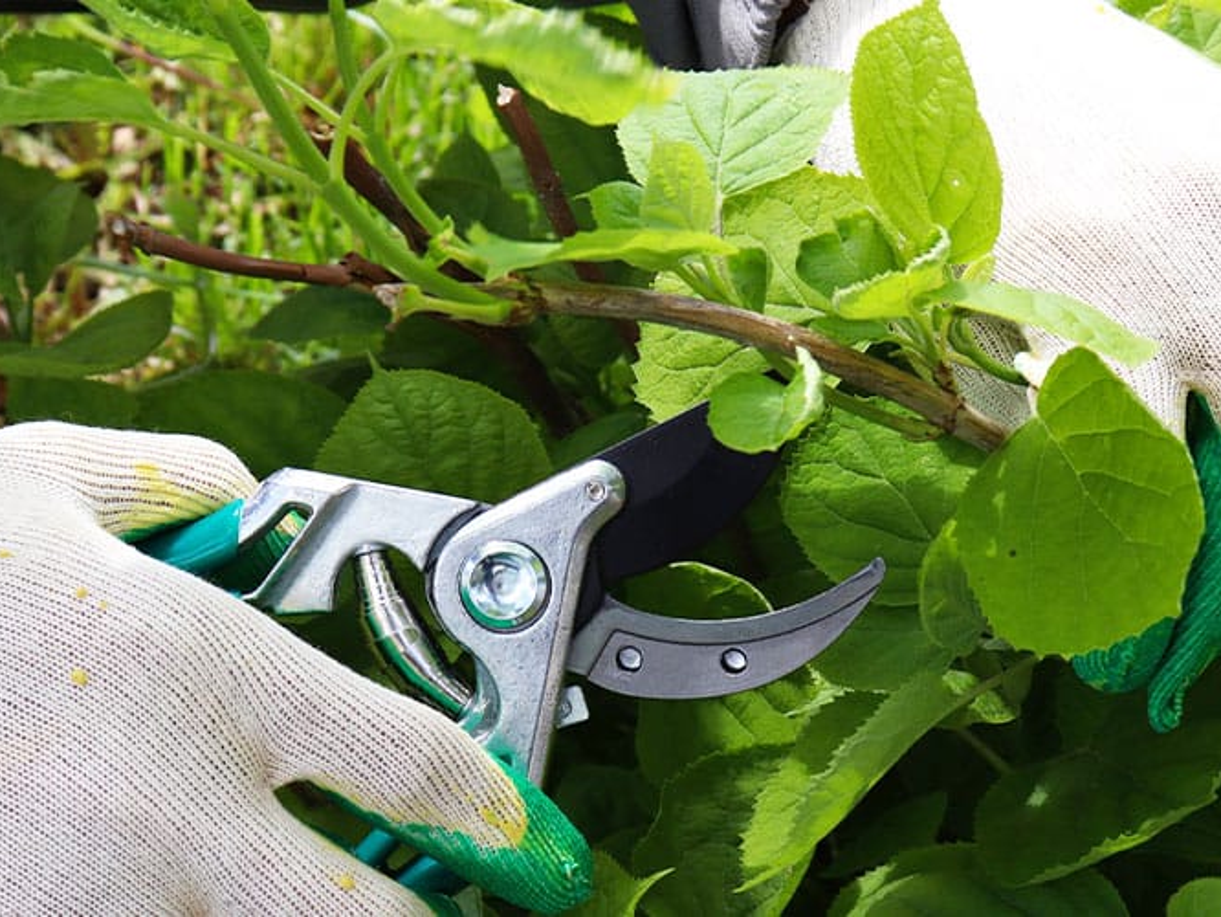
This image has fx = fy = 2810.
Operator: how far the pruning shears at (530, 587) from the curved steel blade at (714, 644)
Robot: approximately 0.039 m
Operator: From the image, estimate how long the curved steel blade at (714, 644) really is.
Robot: approximately 0.064 m
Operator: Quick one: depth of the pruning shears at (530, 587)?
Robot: approximately 0.568 m
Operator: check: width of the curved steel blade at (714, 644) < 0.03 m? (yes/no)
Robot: yes
